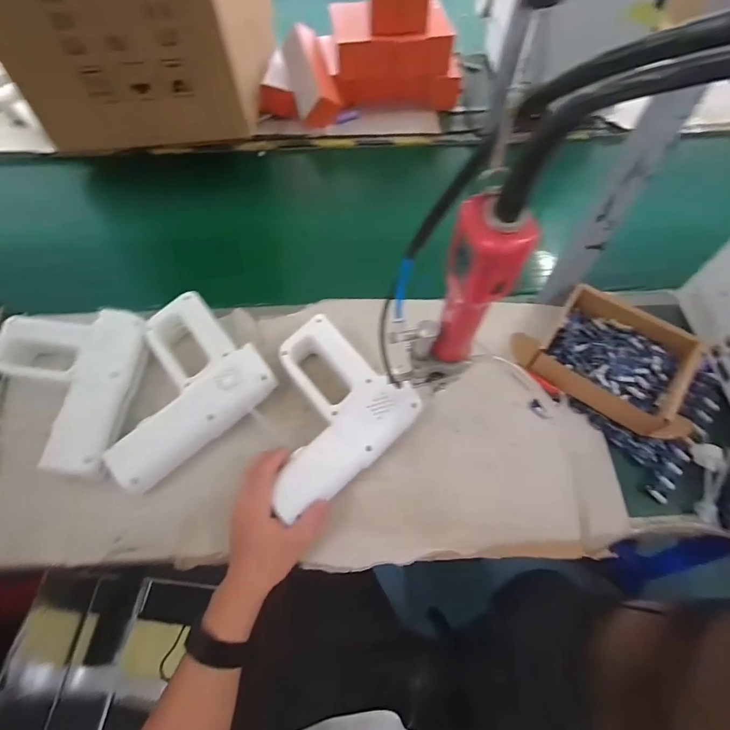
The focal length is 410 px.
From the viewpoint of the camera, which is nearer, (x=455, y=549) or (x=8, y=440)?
(x=455, y=549)

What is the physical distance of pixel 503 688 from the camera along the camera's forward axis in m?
0.63

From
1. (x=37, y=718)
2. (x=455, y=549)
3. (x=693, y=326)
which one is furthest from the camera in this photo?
(x=37, y=718)

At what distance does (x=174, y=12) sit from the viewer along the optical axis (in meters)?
0.62

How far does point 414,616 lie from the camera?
64.9 centimetres

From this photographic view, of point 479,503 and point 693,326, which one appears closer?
point 479,503

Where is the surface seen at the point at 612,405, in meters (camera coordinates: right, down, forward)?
(0.311, 0.051, 0.515)

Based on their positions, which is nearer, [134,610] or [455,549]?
[455,549]

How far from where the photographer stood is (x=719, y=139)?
3.176 ft

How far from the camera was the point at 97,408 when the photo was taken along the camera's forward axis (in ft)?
1.62

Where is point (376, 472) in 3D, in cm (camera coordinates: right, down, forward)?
(1.3, 13.0, 49.4)

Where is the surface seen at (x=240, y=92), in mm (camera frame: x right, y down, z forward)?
(-216, -471, 712)

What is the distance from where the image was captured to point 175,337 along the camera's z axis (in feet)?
1.87

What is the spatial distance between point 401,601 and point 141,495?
0.44m

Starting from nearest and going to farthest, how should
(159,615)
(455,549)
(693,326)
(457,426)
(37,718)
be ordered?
(455,549) < (457,426) < (693,326) < (37,718) < (159,615)

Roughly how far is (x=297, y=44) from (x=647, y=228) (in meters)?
1.06

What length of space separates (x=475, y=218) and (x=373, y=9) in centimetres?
79.6

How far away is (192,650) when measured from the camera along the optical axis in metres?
0.40

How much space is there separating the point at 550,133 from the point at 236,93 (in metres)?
0.71

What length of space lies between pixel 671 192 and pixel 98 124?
134.2 centimetres

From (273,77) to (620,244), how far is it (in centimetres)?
108.8

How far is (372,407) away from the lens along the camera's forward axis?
489 millimetres

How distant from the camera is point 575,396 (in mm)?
543
